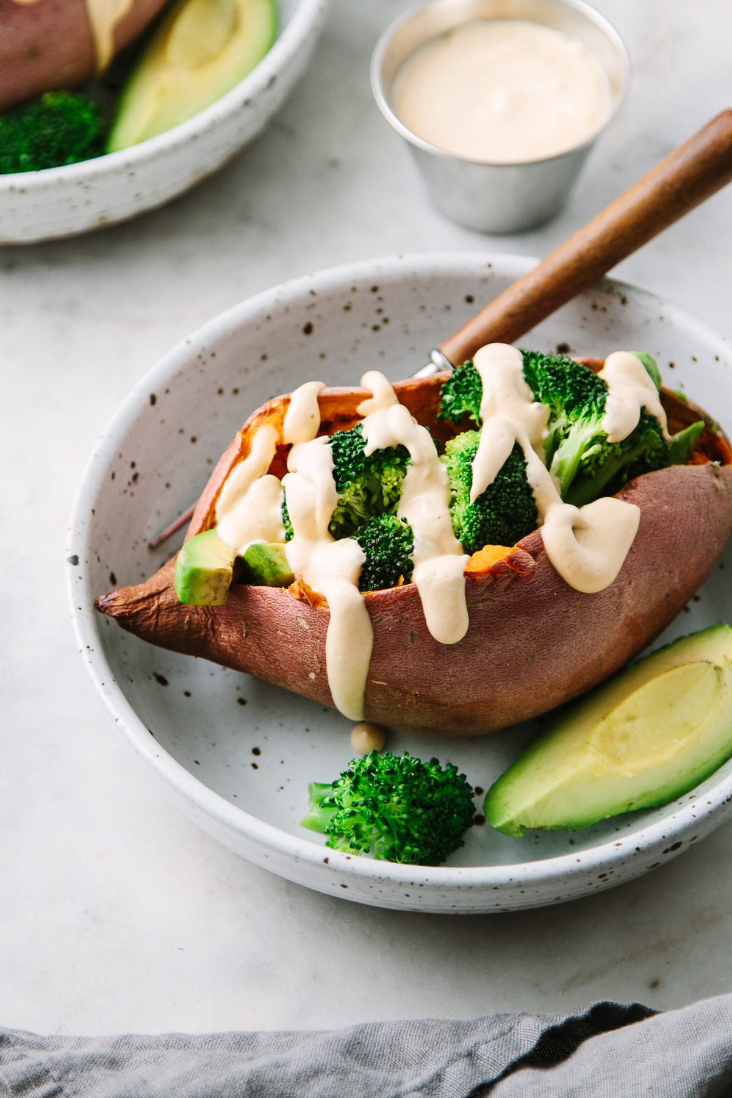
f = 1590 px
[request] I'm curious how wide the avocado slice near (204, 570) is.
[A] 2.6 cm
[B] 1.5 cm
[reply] B
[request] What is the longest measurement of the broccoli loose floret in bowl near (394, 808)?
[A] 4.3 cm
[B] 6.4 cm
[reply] A
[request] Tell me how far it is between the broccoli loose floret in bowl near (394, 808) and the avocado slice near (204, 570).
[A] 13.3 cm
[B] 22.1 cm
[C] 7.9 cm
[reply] C
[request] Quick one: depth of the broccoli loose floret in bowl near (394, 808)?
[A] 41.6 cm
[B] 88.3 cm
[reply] A
